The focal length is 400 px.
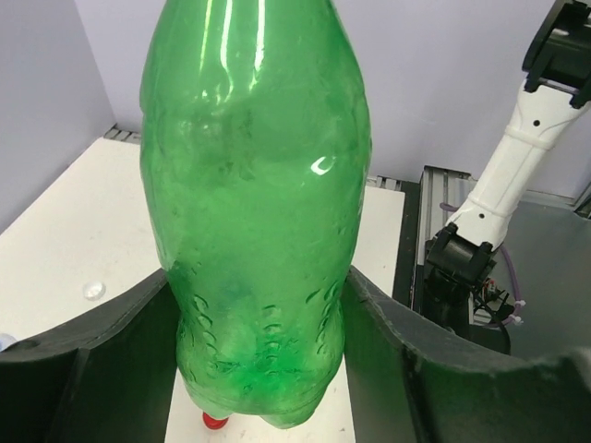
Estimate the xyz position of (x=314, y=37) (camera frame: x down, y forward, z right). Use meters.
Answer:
(-0.036, 0.078, 0.004)

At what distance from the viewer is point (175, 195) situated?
92 mm

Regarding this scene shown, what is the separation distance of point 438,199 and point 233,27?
2.535ft

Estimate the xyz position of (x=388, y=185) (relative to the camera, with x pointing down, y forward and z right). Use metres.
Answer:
(-0.073, 0.837, 0.191)

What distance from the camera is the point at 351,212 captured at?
0.339ft

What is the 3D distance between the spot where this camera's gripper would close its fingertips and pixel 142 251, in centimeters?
59.5

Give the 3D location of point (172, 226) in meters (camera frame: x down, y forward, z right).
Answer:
(0.001, 0.098, -0.031)

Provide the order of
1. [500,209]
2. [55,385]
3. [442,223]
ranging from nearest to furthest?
[55,385], [500,209], [442,223]

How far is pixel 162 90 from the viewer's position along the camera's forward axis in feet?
0.27

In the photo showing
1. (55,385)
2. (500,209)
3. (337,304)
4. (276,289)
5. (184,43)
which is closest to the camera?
(55,385)

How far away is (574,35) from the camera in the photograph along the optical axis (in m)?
0.39

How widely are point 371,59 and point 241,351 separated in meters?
0.70

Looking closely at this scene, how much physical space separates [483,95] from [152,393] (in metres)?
0.77

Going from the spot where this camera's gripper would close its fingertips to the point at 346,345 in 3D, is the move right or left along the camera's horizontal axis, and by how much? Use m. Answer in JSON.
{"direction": "right", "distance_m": 0.028}

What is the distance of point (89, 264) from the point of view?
663mm

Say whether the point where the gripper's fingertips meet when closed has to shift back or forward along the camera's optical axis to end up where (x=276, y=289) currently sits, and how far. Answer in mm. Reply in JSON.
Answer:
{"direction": "back", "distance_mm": 44}

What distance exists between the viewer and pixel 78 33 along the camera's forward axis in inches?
31.38

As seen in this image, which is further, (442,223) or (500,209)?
(442,223)

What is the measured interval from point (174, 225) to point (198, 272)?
1.4cm

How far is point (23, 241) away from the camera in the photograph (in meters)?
0.69

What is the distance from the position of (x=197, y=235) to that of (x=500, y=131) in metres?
0.80

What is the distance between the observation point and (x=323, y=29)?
0.08m

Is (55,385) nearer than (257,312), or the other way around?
(55,385)

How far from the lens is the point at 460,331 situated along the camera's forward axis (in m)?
0.59

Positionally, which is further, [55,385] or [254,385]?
[254,385]

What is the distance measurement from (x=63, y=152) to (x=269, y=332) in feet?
2.88

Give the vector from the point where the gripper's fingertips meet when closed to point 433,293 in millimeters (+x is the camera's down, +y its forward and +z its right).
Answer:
(89, 457, 218)
